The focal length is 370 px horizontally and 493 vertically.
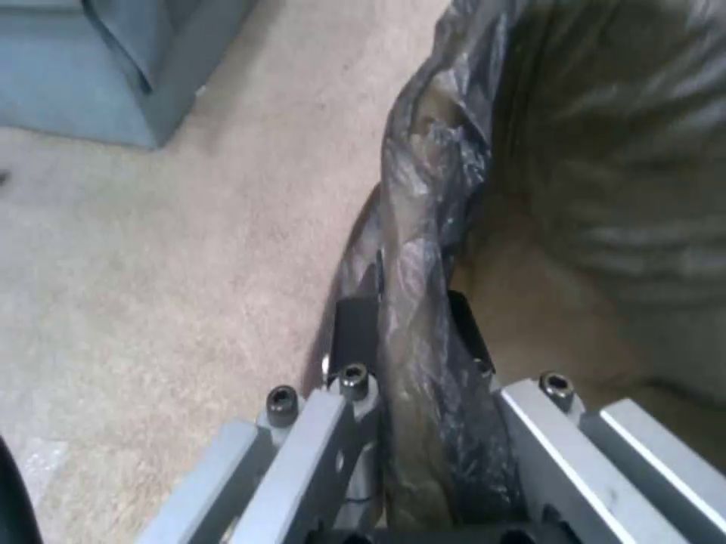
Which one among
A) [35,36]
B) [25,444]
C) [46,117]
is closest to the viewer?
[25,444]

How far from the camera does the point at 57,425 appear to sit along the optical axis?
0.394 m

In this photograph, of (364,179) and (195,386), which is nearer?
(195,386)

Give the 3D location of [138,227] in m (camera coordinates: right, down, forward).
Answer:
(-0.308, -0.050, 0.511)

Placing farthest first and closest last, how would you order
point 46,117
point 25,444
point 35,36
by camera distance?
point 46,117
point 35,36
point 25,444

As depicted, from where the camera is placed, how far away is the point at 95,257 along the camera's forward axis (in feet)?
1.597

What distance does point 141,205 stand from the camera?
529mm

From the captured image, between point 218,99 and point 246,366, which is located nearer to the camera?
point 246,366

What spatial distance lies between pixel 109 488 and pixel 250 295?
202mm

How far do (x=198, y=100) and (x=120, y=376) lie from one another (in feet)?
1.236

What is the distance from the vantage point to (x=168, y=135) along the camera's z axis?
0.586 metres

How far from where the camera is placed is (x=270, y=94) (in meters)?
0.630

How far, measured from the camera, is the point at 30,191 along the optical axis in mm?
544

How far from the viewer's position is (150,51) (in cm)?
43.0

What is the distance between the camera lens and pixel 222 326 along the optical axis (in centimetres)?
44.0

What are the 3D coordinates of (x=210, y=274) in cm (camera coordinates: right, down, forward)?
(-19.3, -0.1, 47.4)

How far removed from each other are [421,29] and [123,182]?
0.543 metres

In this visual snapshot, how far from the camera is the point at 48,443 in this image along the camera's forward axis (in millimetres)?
387

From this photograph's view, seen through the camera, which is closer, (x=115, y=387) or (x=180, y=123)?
(x=115, y=387)

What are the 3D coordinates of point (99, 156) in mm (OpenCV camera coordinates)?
(-411, -140, 577)

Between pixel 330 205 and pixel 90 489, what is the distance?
14.00 inches

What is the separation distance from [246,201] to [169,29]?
18.4cm

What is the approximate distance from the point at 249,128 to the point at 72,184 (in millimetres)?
265
